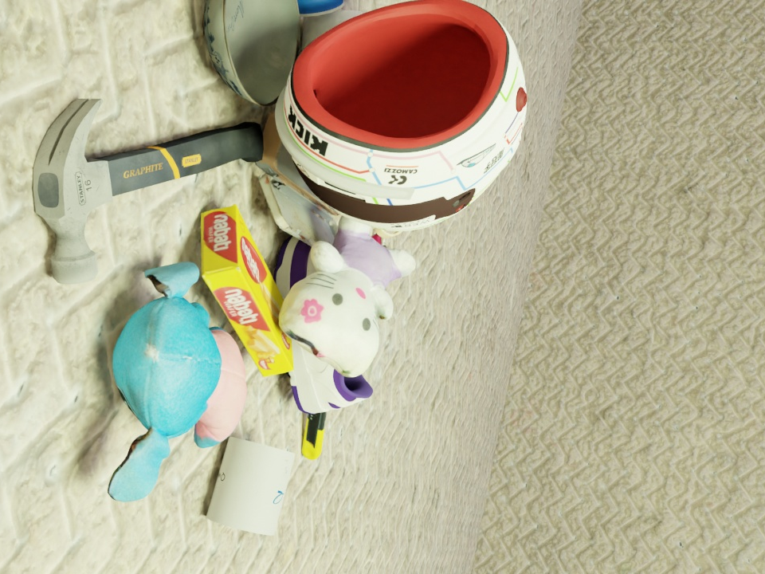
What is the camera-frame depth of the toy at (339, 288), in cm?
88.1
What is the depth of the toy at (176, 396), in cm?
70.0
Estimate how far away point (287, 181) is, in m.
0.900
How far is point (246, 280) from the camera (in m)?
0.794
